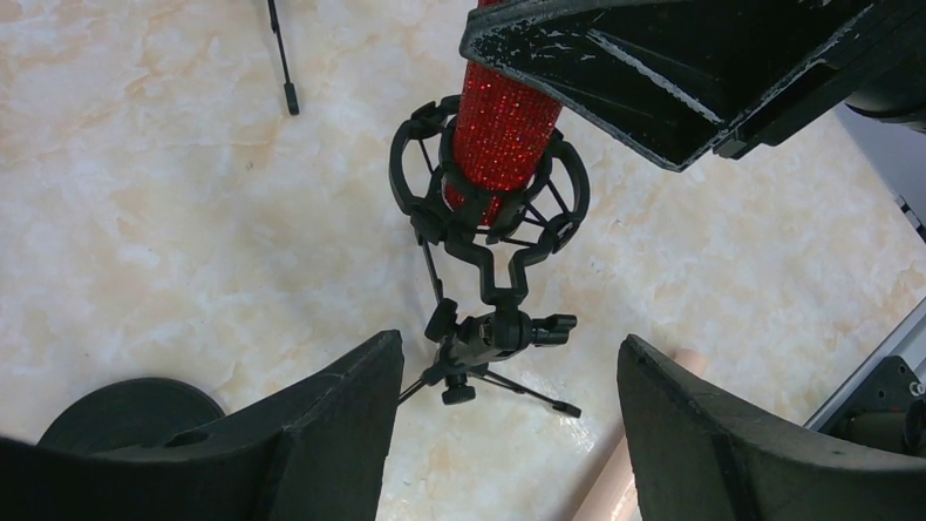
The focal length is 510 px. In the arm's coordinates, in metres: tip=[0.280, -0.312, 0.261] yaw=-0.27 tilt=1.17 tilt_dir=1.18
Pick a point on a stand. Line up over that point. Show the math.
Stand: pixel (481, 340)
Where the gripper would land: (419, 397)
Gap right in the picture ≈ 0.008 m
Gap up in the picture ≈ 0.014 m
Picture right, in the arm's axes = (cos(yaw), sin(yaw)) = (cos(-0.27), sin(-0.27)) = (0.964, -0.267)
Picture up, in the arm's axes = (-sin(yaw), cos(yaw)) = (0.267, 0.964)
Move = gap right × picture right + gap up × picture up = 0.008 × (0.964, -0.267) + 0.014 × (0.267, 0.964) = (0.011, 0.011) m
Goal = tip + move = (0.280, -0.312) + (0.011, 0.011) = (0.291, -0.301) m
Length of the move = √(0.011² + 0.011²) = 0.016 m
Lined up to begin with (within 0.02 m)? 0.016 < 0.02, so yes
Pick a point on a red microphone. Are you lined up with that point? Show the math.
Red microphone: pixel (509, 114)
Where the gripper would land: (419, 397)
Gap right in the picture ≈ 0.005 m
Gap up in the picture ≈ 0.087 m
Picture right, in the arm's axes = (cos(yaw), sin(yaw)) = (cos(-0.27), sin(-0.27)) = (0.964, -0.267)
Picture up, in the arm's axes = (-sin(yaw), cos(yaw)) = (0.267, 0.964)
Move = gap right × picture right + gap up × picture up = 0.005 × (0.964, -0.267) + 0.087 × (0.267, 0.964) = (0.028, 0.083) m
Goal = tip + move = (0.280, -0.312) + (0.028, 0.083) = (0.308, -0.229) m
Length of the move = √(0.028² + 0.083²) = 0.088 m
Lined up (within 0.02 m)? 0.088 ≥ 0.02, so no
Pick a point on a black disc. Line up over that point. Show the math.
Black disc: pixel (136, 411)
Where the gripper would land: (419, 397)
Gap right in the picture ≈ -0.178 m
Gap up in the picture ≈ -0.014 m
Picture right, in the arm's axes = (cos(yaw), sin(yaw)) = (cos(-0.27), sin(-0.27)) = (0.964, -0.267)
Picture up, in the arm's axes = (-sin(yaw), cos(yaw)) = (0.267, 0.964)
Move = gap right × picture right + gap up × picture up = -0.178 × (0.964, -0.267) + (-0.014) × (0.267, 0.964) = (-0.175, 0.034) m
Goal = tip + move = (0.280, -0.312) + (-0.175, 0.034) = (0.105, -0.278) m
Length of the move = √((-0.175)² + 0.034²) = 0.178 m
Lined up to begin with (within 0.02 m)? 0.178 ≥ 0.02, so no
